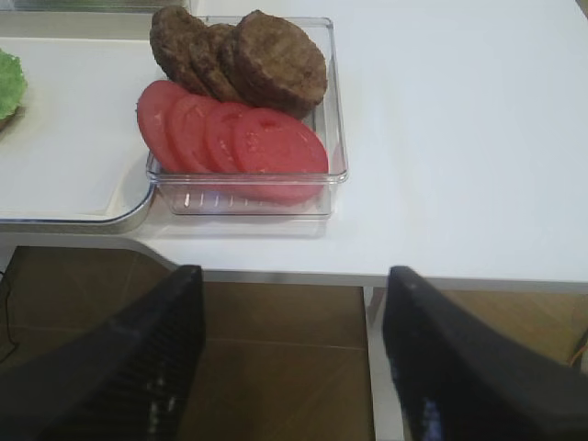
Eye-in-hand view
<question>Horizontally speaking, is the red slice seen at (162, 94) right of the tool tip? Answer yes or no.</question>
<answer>No.</answer>
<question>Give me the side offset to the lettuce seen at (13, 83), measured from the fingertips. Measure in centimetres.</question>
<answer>23.2 centimetres to the left.</answer>
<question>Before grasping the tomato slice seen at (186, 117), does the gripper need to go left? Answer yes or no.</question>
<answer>Yes.</answer>
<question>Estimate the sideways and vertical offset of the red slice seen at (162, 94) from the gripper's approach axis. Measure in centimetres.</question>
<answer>9.3 centimetres to the left, then 2.5 centimetres up.</answer>
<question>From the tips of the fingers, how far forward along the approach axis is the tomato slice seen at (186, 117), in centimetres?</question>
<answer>22.3 centimetres.</answer>
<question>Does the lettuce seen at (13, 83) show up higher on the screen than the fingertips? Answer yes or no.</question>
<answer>Yes.</answer>
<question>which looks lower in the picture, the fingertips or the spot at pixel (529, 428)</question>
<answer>The spot at pixel (529, 428).</answer>
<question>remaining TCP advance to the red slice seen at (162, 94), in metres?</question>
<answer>0.222 metres.</answer>
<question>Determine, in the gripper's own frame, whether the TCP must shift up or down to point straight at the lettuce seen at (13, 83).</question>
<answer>Up.</answer>
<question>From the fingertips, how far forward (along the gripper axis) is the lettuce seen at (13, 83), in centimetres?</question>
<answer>28.2 centimetres.</answer>
